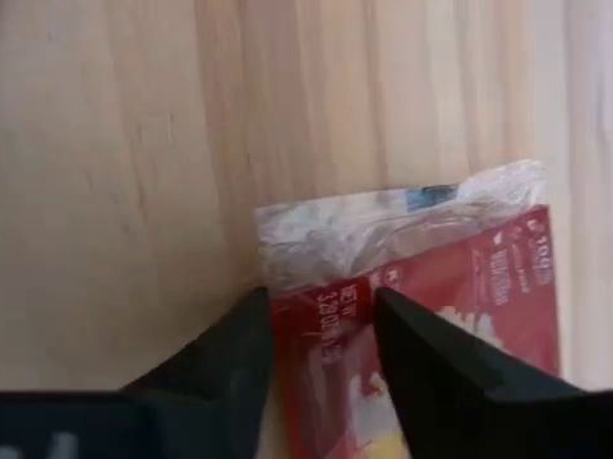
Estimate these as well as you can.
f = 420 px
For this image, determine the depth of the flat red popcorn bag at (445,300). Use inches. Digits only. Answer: 4.9
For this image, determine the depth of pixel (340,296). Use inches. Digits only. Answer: 4.2
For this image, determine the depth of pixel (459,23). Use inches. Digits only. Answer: 5.3
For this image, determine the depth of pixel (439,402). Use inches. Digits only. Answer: 2.8
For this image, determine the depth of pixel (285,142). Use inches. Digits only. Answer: 4.3
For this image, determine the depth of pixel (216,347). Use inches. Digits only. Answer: 2.7
